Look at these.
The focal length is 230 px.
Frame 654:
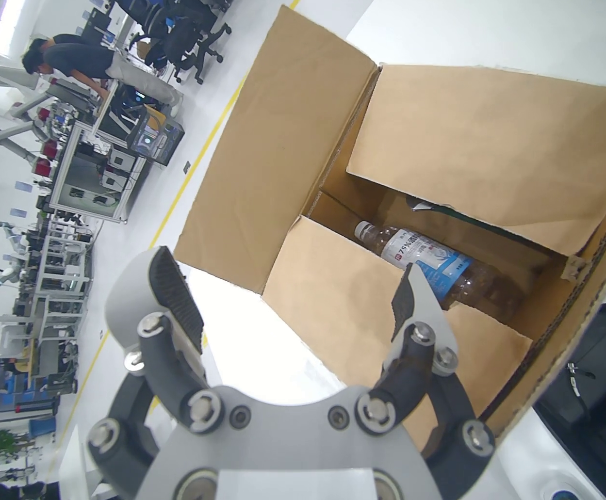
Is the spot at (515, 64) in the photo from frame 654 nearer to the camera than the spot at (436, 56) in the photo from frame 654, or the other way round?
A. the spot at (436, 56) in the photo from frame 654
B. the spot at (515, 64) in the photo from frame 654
B.
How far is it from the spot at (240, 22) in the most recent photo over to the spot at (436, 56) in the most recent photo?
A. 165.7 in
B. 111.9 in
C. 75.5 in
B.
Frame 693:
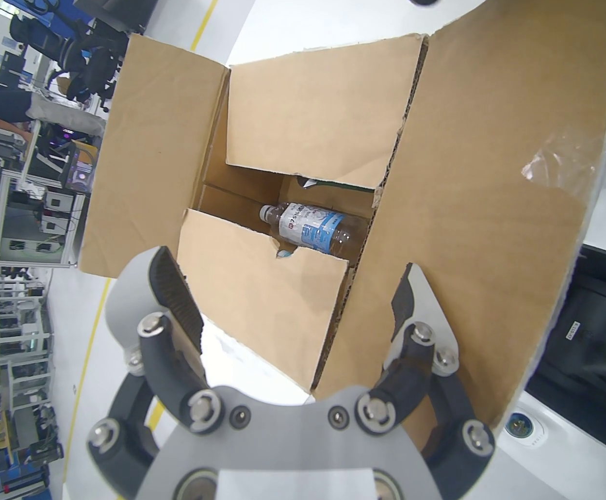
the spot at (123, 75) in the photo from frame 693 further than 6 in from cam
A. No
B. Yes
B.
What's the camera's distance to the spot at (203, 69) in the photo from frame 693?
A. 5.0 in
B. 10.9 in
B.
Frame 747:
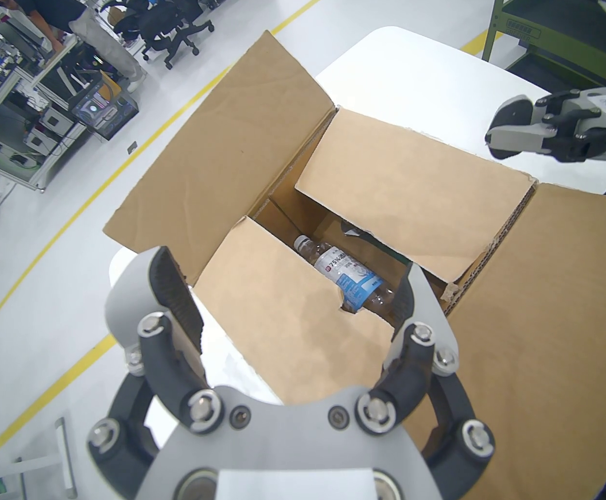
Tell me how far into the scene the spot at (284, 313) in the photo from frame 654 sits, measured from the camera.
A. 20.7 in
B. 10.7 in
B.
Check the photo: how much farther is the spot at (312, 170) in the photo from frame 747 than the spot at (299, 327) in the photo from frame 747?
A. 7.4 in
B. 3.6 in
B.
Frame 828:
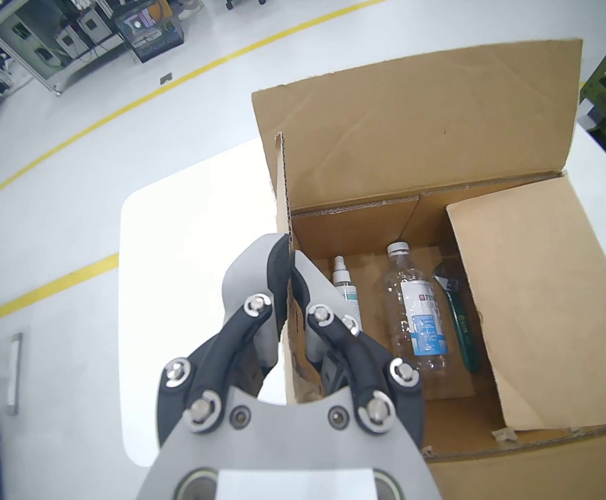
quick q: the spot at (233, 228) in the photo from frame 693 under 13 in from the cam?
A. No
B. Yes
B.
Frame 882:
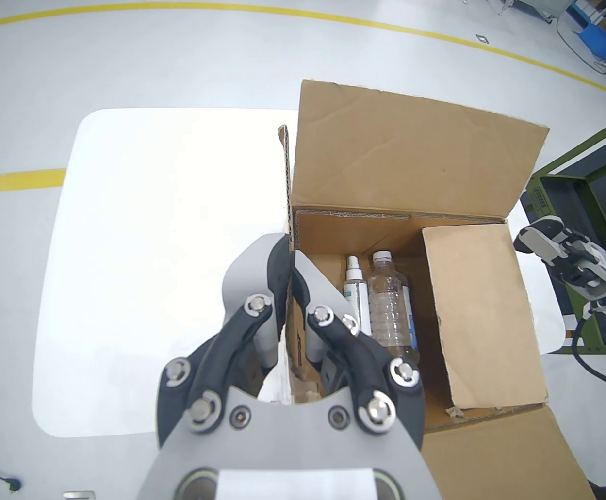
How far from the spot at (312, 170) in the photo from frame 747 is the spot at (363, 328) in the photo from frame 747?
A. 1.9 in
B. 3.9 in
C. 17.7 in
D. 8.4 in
D.
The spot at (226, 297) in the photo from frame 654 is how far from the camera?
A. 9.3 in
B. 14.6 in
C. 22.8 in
C.
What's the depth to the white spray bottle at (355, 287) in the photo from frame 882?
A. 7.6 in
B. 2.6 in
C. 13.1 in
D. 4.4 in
C.
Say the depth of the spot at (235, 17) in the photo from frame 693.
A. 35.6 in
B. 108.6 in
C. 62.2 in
C.
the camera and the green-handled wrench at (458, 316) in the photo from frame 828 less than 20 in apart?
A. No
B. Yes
B.
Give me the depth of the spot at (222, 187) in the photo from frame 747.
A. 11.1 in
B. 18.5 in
A.
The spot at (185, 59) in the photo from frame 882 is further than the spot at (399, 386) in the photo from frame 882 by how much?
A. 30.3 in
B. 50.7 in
B.
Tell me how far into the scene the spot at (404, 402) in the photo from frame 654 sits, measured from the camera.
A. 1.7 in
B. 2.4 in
B.
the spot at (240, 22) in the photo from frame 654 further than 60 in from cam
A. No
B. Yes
B.
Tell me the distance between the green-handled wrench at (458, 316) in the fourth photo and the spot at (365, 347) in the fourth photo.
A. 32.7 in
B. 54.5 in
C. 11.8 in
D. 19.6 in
C.
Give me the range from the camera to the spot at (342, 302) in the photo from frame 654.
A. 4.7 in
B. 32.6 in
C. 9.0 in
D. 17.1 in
C.
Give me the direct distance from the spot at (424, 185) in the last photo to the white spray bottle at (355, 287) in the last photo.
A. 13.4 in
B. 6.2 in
B.
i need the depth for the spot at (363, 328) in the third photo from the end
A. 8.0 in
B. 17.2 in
A.
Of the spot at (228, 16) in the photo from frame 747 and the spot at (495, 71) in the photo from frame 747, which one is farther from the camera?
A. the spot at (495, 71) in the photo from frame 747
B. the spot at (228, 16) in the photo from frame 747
B.
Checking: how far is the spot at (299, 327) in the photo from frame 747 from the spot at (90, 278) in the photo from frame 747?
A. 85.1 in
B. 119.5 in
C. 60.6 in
A.
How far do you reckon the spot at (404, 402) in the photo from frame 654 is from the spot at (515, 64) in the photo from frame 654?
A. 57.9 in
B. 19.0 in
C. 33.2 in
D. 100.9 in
B.
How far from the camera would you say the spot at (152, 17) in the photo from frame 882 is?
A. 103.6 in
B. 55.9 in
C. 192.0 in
B.
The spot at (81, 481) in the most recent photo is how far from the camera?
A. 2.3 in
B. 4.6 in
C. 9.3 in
C.
